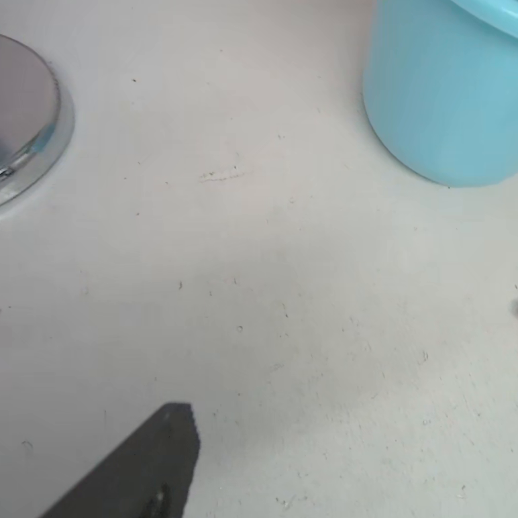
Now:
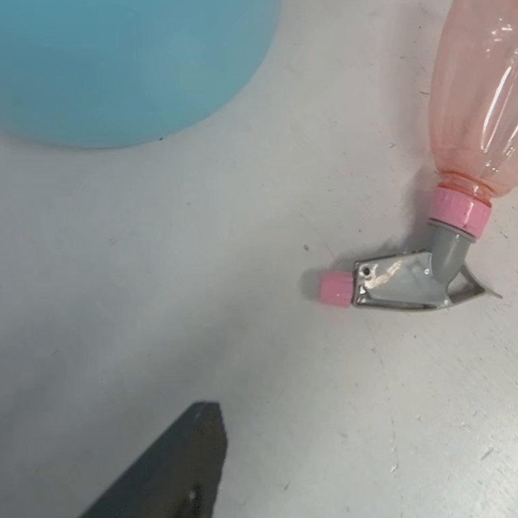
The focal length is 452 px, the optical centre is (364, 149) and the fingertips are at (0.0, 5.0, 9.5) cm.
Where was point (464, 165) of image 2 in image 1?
out of view
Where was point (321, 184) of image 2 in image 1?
out of view
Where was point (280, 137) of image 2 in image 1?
[511, 215]
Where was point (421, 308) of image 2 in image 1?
out of view
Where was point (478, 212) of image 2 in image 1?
out of view
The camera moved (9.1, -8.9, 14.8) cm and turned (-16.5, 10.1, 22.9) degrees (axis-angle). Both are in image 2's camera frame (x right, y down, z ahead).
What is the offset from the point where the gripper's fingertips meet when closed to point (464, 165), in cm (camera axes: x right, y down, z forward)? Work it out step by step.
In image 1: out of view, so can't triangulate
Estimated depth ~ 22.5 cm
Right of the camera = (x - centre x) * depth / focal length = (464 - 364) * 22.5 / 452 = 5.0 cm
Down from the camera = (y - centre y) * depth / focal length = (165 - 149) * 22.5 / 452 = 0.8 cm
Offset = (right, down, depth) - fingertips = (5.0, 0.8, 22.5) - (0.0, 5.0, 9.5) = (5.0, -4.2, 13.0) cm
Would the fingertips close on that exact spot? no
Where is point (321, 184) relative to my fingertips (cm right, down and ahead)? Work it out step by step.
In image 1: out of view, so can't triangulate
Estimated depth ~ 23.8 cm
Right of the camera = (x - centre x) * depth / focal length = (321 - 364) * 23.8 / 452 = -2.3 cm
Down from the camera = (y - centre y) * depth / focal length = (184 - 149) * 23.8 / 452 = 1.8 cm
Offset = (right, down, depth) - fingertips = (-2.3, 1.8, 23.8) - (0.0, 5.0, 9.5) = (-2.3, -3.2, 14.3) cm
Would the fingertips close on that exact spot? no
